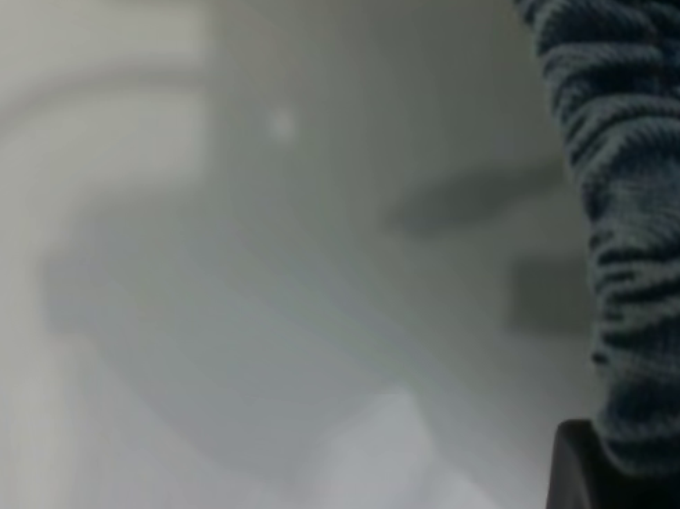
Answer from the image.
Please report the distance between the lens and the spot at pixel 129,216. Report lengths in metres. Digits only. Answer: 0.176
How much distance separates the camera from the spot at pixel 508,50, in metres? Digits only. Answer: 0.182
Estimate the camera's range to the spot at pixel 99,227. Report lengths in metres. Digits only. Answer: 0.176
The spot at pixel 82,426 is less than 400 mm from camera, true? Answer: yes
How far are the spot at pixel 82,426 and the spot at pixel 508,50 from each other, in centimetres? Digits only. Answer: 12.2
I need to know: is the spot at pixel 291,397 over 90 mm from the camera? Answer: yes
